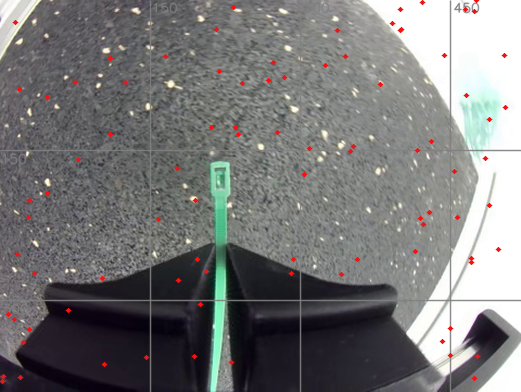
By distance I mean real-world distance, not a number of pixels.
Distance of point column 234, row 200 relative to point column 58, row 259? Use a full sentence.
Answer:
The straight-line distance between point column 58, row 259 and point column 234, row 200 is 14.8 cm.
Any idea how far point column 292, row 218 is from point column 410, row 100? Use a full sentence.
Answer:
A string stretched from point column 292, row 218 to point column 410, row 100 would measure 18.4 cm.
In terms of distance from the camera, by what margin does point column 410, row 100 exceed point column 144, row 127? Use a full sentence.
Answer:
Measured from the camera, point column 410, row 100 sits behind point column 144, row 127 by 7.1 cm.
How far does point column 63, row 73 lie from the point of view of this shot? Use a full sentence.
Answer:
Point column 63, row 73 is at a depth of 11.8 cm.
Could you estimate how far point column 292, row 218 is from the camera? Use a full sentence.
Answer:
Point column 292, row 218 sits 19.1 cm from the camera.
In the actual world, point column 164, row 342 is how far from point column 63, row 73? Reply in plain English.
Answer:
Straight-line distance, point column 164, row 342 to point column 63, row 73: 18.7 cm.
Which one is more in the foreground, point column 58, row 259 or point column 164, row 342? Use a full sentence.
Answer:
In the comparison between point column 58, row 259 and point column 164, row 342, the closer to the camera is point column 164, row 342.
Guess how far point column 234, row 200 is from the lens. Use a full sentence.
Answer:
Relative to the camera, point column 234, row 200 sits at a depth of 17.4 cm.
